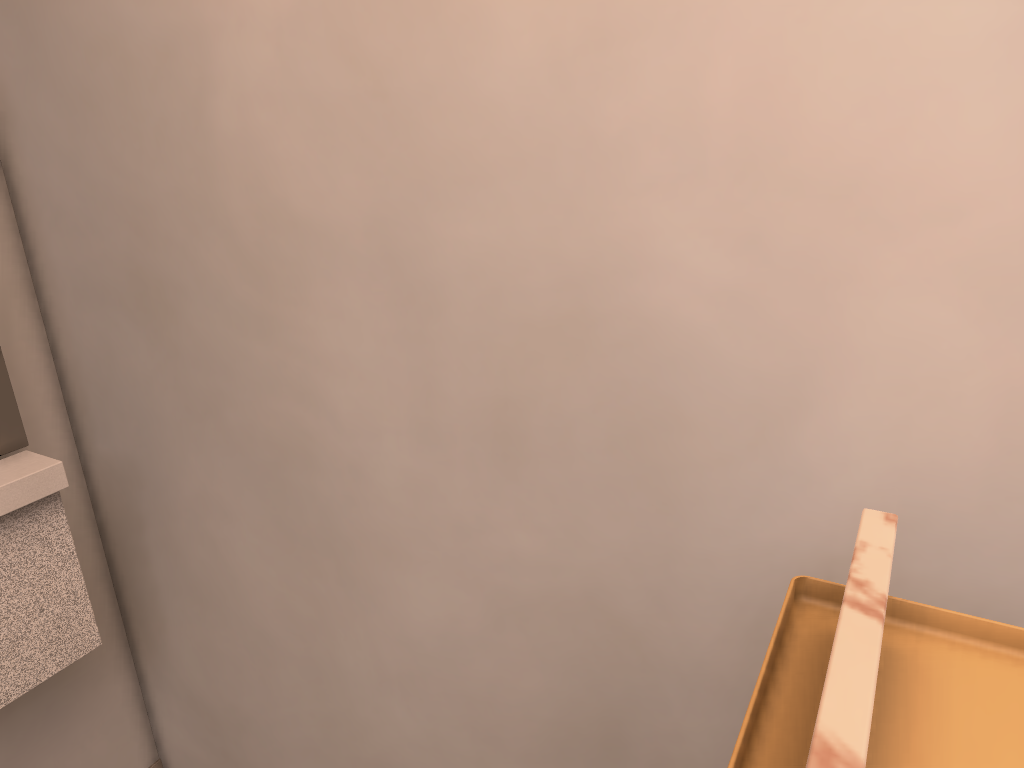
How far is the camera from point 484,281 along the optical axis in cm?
73.7

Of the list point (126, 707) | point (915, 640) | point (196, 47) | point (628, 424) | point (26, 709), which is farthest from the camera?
point (126, 707)

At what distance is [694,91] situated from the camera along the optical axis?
58.3 cm

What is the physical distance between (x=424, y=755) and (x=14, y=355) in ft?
2.847

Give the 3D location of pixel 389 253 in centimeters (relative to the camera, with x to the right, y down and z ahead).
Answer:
(-13.1, -13.9, 78.5)

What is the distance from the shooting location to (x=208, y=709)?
131.0 centimetres

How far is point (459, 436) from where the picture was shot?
2.682 ft

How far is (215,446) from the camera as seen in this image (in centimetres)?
104.9

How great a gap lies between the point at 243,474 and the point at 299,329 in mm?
273

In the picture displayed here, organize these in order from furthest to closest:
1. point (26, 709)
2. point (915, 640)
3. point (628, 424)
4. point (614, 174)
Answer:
point (26, 709), point (628, 424), point (614, 174), point (915, 640)

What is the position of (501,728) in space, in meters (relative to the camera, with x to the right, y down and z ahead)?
(-0.013, 0.440, 0.938)

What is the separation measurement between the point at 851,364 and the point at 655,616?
334 millimetres

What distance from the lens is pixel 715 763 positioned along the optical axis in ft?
2.578

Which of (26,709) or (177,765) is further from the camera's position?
(177,765)

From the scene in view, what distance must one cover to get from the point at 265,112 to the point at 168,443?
54.8 cm

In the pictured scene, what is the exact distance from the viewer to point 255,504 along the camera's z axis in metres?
1.046

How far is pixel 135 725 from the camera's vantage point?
4.647 feet

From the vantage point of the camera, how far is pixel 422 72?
0.697m

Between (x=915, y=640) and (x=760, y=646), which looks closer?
(x=915, y=640)

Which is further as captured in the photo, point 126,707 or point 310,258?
point 126,707

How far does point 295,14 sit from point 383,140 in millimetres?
158

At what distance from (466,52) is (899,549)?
22.69 inches

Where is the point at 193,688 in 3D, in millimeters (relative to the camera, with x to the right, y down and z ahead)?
(-569, 544, 1312)
